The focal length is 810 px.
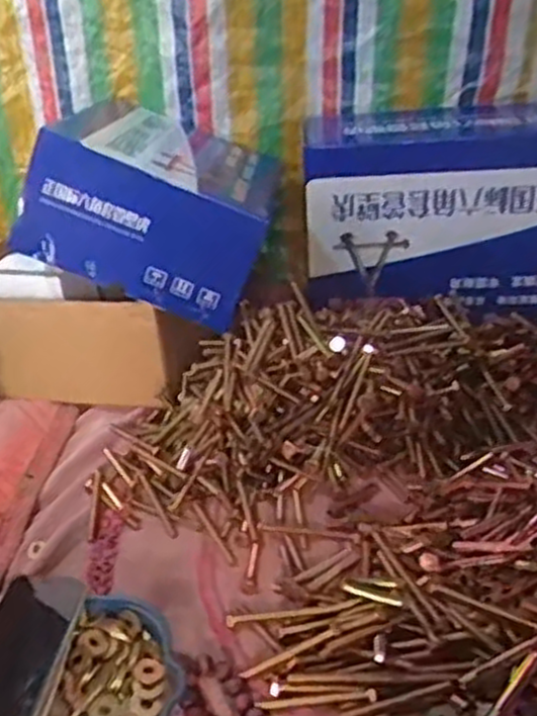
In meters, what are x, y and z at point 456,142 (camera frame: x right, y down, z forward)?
(0.263, -0.304, 1.147)

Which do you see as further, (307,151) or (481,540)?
(307,151)

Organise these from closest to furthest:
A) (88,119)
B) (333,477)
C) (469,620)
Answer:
(469,620), (333,477), (88,119)

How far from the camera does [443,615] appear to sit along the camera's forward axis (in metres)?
0.728

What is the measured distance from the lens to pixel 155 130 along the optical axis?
1147 mm

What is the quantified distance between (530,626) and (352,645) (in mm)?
151

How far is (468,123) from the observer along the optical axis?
3.868ft

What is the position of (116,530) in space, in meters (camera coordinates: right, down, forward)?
(-0.168, 0.191, 0.887)

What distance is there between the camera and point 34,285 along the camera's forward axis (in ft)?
3.526

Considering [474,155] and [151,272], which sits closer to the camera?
[151,272]

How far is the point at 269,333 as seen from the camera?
39.26 inches

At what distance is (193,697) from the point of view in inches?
27.01

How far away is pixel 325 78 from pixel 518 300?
451 millimetres

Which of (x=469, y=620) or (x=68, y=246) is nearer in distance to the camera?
(x=469, y=620)

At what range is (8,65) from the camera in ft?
3.976

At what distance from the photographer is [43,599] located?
812 mm

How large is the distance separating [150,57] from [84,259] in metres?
0.405

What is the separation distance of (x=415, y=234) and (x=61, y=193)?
20.17 inches

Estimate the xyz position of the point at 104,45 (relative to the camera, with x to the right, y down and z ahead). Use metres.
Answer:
(-0.249, -0.476, 1.208)

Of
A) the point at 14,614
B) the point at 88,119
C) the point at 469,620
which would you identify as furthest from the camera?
the point at 88,119

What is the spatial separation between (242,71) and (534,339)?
59.3 centimetres

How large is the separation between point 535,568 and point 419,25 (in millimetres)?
795

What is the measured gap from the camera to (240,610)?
786mm
